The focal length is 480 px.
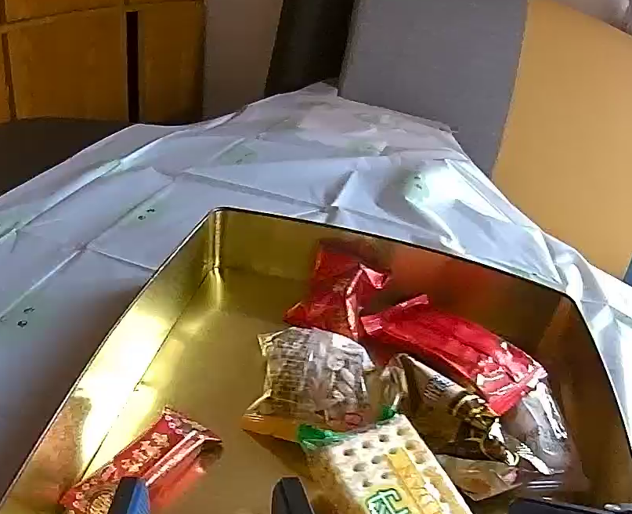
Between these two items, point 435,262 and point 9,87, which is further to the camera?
point 9,87

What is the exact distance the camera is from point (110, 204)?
1.416ft

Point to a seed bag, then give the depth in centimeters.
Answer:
(319, 368), 24.4 centimeters

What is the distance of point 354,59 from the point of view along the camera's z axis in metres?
1.04

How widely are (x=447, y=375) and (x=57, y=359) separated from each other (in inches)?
9.32

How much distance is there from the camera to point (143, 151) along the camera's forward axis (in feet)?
1.80

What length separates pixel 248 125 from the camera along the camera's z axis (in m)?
0.71

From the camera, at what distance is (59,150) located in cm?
56.5

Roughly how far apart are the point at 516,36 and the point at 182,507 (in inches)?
42.32

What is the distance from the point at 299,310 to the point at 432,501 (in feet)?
0.53

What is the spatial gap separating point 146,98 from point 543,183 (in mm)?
987

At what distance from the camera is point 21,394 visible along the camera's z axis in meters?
0.23

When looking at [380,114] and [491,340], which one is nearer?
[491,340]

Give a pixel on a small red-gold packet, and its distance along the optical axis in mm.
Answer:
[141,465], 188 mm

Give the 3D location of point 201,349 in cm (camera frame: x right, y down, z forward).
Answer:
(-7.0, 5.6, 28.4)

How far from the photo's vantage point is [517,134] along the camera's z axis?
3.156ft

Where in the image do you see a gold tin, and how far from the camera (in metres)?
(141, 314), 0.243 metres

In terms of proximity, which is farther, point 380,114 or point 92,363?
point 380,114

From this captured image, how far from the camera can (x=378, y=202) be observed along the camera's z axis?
0.50 m

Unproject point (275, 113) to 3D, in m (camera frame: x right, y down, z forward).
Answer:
(-0.059, -0.242, 0.782)
